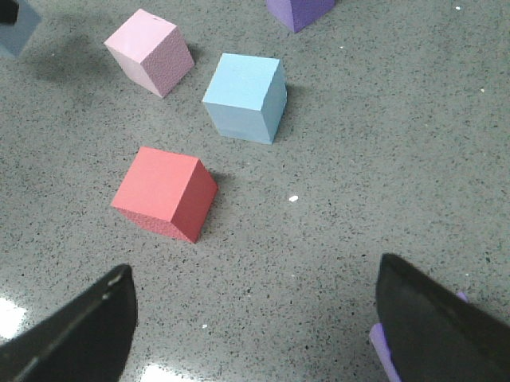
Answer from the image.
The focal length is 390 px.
If the purple cube seen at (x=296, y=13) were pushed sideways until it fit snugly against the block seen at (x=147, y=47), which way would it travel in the photo, right or left?
Answer: left
Which of the block seen at (x=147, y=47) or the purple cube seen at (x=296, y=13) would come nearer the other if slid leftward in the camera's view?
Answer: the purple cube
